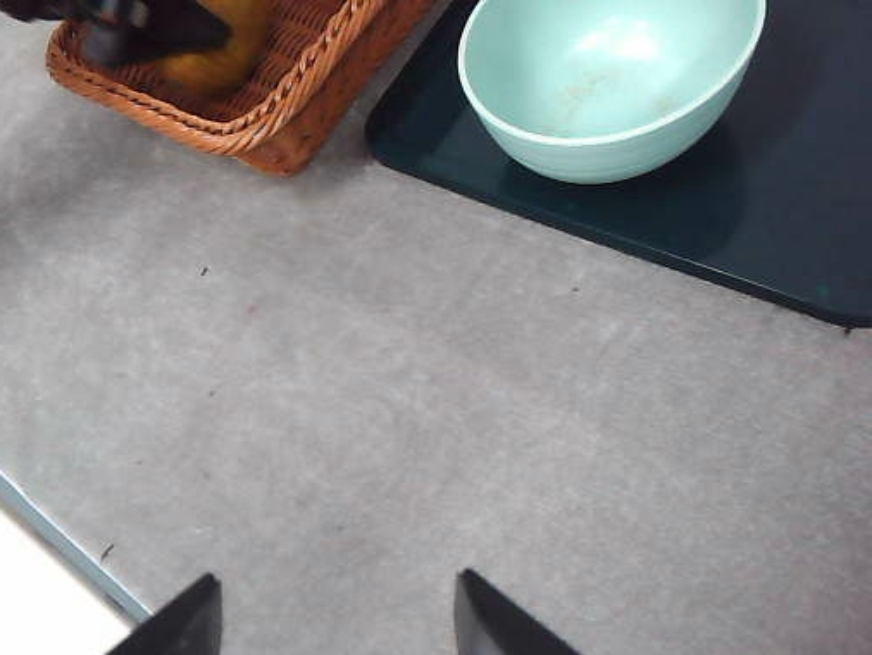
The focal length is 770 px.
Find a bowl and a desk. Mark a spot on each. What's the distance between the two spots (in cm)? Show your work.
Bowl: at (607, 78), depth ≈ 36.9 cm
Desk: at (373, 395), depth ≈ 35.6 cm
Difference in the image plane ≈ 18.7 cm
Depth difference = 36.9 − 35.6 = 1.3 cm
Distance = √(difference in the image plane² + depth difference²) = √(18.7² + 1.3²) = 18.7 cm
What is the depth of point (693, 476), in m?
0.294
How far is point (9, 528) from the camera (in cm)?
39.8
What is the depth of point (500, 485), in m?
0.319
